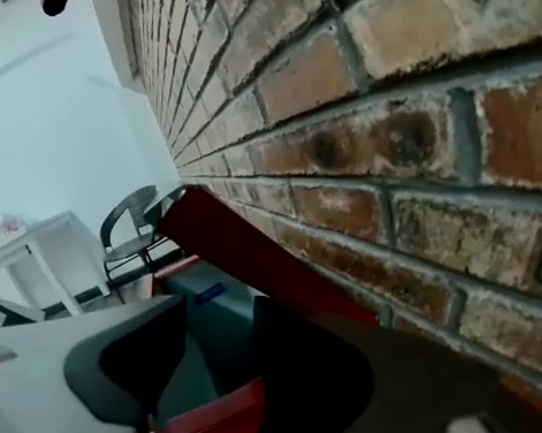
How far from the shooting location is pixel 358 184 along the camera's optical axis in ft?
0.530

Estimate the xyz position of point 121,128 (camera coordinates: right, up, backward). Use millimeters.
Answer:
(-1025, 622, -1089)

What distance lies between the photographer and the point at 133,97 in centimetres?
104.2

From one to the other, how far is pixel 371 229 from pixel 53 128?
1.832 meters

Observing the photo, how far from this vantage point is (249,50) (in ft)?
0.569

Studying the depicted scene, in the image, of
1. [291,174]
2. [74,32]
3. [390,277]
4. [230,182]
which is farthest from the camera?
[74,32]

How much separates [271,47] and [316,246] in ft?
0.720

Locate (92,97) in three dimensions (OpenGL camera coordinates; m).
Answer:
(-1.231, 0.853, -0.933)

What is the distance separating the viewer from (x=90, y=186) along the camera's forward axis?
1.058 m

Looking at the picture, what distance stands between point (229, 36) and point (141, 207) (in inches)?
51.97

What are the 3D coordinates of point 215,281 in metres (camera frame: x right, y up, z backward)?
(-0.126, -0.158, -0.462)

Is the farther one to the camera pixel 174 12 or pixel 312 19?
pixel 174 12

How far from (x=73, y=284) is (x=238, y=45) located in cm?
190.2

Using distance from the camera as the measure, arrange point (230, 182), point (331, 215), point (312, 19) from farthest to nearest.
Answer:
1. point (230, 182)
2. point (331, 215)
3. point (312, 19)

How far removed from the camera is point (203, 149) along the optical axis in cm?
47.8

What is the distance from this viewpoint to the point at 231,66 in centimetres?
21.1

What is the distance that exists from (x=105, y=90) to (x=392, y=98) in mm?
1712

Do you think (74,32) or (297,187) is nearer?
(297,187)

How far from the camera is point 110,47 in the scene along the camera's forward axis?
59.1 centimetres

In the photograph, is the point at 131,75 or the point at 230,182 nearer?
the point at 230,182

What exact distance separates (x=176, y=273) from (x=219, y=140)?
0.292m

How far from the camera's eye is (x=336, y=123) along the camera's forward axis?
14.8 centimetres

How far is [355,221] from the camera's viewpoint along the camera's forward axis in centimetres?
18.2
